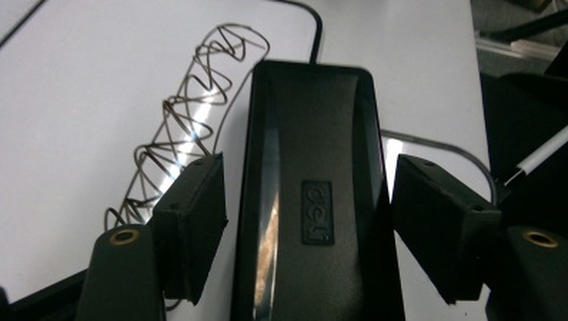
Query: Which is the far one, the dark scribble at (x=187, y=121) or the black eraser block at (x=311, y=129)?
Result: the dark scribble
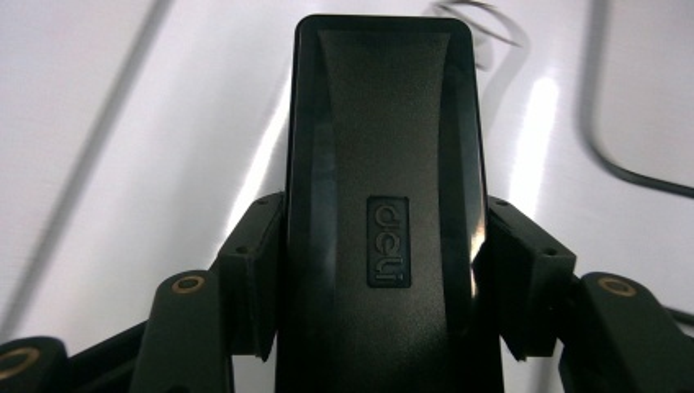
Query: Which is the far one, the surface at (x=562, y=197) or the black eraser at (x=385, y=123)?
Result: the surface at (x=562, y=197)
